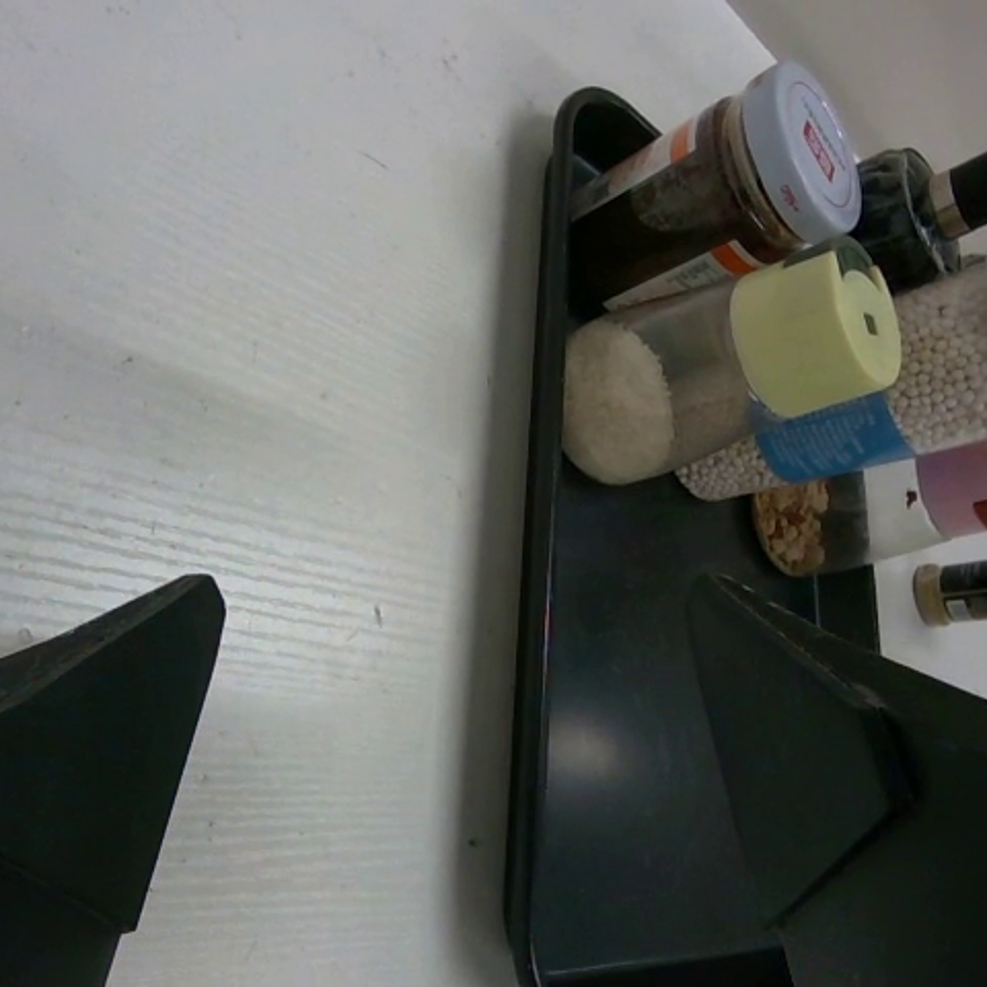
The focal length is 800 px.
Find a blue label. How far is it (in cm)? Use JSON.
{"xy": [850, 436], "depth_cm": 29.0}
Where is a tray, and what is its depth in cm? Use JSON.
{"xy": [626, 872], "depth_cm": 27.5}
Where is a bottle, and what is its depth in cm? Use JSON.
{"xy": [918, 206], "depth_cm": 29.0}
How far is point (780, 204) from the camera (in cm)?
26.2
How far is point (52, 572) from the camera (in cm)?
17.4
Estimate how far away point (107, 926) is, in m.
0.11
